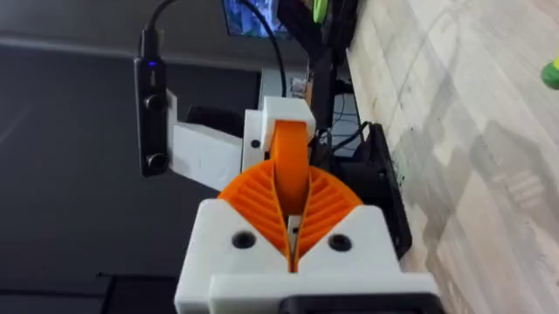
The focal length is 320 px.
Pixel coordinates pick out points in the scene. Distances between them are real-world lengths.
Q: Distance from the point at (x=35, y=113) to the point at (x=191, y=156)?
A: About 3.03m, straight-line.
Q: From this vantage point, how far off is the point at (x=191, y=156)?
A: That's 0.33m.
Q: Can you estimate how far the point at (x=76, y=89) is from the point at (x=63, y=192)?
A: The distance is about 1.07m.
Q: What's the range from the camera to the point at (x=63, y=192)?
A: Roughly 2.24m.
Q: How much farther from the viewer is the point at (x=35, y=113) than the point at (x=28, y=245)?
A: Estimated 0.62m.
Q: For this image, determine the depth of the point at (x=124, y=255).
A: Somewhere near 2.01m.
Q: How far off is the point at (x=28, y=245) from the point at (x=520, y=25)?
A: About 2.61m, straight-line.
